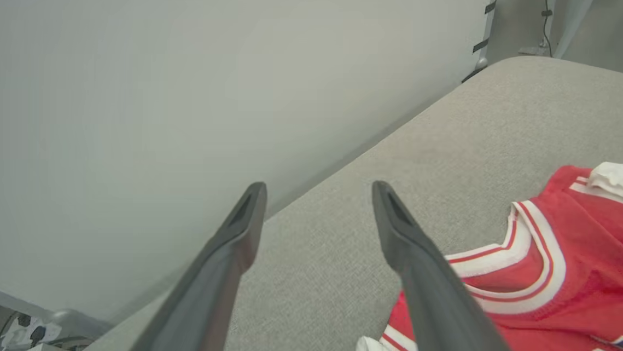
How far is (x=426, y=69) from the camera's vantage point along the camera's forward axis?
61.5cm

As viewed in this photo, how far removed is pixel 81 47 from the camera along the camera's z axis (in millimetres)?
310

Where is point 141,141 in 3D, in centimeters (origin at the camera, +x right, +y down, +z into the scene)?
(-26.7, -5.4, 41.0)

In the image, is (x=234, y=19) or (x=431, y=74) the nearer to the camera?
(x=234, y=19)

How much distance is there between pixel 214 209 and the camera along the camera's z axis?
1.829ft

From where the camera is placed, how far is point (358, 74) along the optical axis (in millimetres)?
530

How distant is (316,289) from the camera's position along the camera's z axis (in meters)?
0.285

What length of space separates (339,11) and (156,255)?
59.2cm

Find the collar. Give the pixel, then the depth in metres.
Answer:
(527, 258), 0.258 metres

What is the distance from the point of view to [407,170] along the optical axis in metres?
0.388

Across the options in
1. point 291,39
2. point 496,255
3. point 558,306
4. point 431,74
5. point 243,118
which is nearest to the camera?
point 558,306

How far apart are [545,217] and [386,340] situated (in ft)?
0.690

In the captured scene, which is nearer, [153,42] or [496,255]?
[496,255]

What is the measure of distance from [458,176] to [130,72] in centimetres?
46.5

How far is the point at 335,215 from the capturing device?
0.355 meters

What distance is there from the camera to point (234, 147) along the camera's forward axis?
495 mm

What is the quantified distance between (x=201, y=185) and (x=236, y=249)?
1.555 ft

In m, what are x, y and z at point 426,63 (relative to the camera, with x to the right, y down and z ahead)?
(0.261, -0.255, 0.603)
